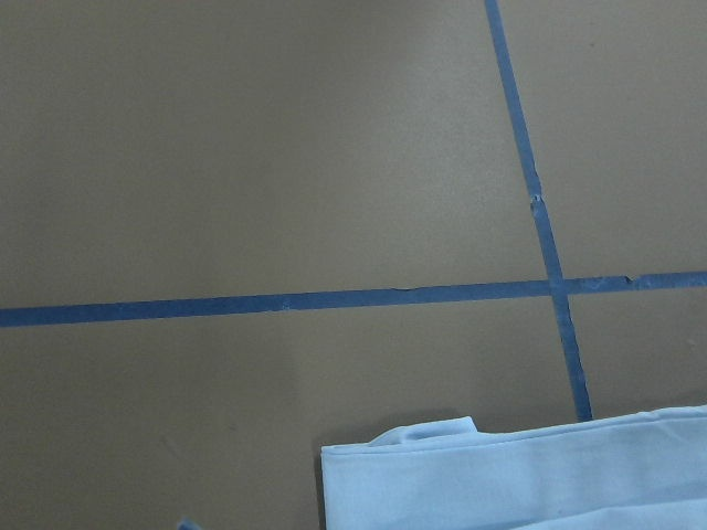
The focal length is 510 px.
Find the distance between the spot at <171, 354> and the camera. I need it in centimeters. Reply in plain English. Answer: The spot at <171, 354> appears at a camera distance of 27.8 cm.
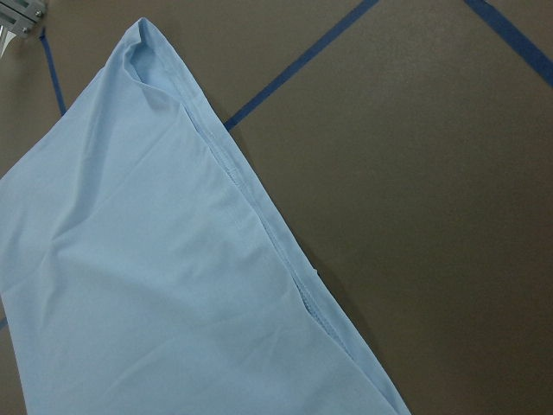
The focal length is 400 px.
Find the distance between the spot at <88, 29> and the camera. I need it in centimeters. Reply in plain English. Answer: The spot at <88, 29> appears at a camera distance of 51.6 cm.
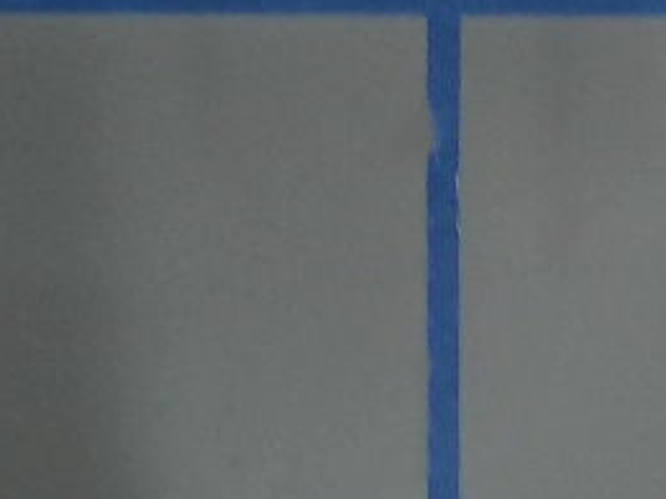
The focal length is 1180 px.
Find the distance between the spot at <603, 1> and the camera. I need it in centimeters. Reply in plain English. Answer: The spot at <603, 1> appears at a camera distance of 35.2 cm.
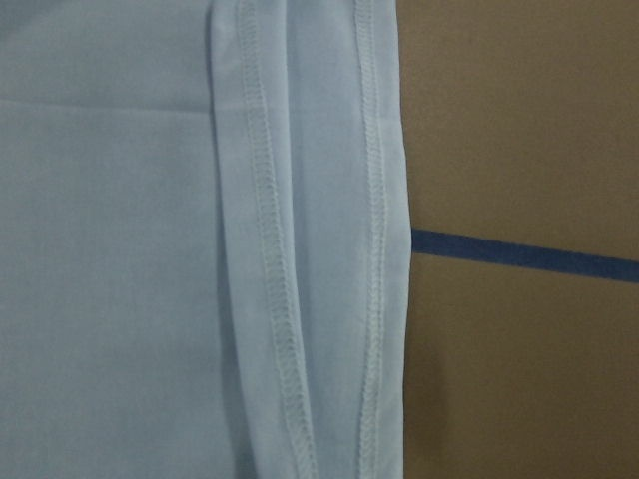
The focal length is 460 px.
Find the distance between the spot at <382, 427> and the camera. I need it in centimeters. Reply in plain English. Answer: The spot at <382, 427> appears at a camera distance of 17.0 cm.
